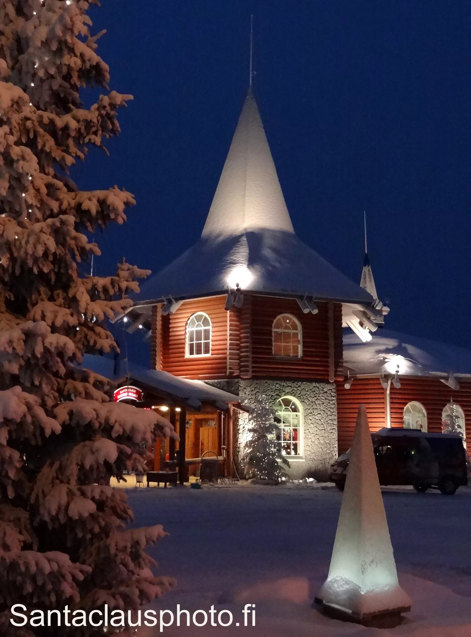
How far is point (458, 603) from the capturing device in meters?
6.36

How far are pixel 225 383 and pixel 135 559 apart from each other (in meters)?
19.0

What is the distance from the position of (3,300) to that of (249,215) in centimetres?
2229

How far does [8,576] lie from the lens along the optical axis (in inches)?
157

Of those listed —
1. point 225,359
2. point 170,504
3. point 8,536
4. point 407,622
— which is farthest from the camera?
point 225,359

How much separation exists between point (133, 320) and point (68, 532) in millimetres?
23438

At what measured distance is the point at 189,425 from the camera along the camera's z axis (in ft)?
85.2

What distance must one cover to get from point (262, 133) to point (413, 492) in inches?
611

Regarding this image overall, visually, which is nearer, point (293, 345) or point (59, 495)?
point (59, 495)

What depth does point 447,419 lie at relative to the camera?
2572 cm

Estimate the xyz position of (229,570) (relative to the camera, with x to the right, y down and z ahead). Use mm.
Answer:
(-67, 2872, 7746)

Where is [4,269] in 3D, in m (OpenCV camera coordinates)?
(-1.52, -0.32, 4.48)

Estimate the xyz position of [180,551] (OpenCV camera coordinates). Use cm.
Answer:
(-73, 311, 910)

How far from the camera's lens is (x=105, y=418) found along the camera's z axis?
4.36m

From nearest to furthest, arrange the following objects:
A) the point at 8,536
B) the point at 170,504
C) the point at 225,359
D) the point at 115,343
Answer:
the point at 8,536
the point at 115,343
the point at 170,504
the point at 225,359

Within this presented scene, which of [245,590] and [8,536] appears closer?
[8,536]

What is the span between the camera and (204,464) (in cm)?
2131

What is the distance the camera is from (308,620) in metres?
5.82

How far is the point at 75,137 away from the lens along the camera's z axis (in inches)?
193

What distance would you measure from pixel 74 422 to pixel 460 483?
62.5ft

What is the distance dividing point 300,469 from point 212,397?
4607mm

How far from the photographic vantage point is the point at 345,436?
1043 inches

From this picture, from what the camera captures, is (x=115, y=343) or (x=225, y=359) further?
(x=225, y=359)
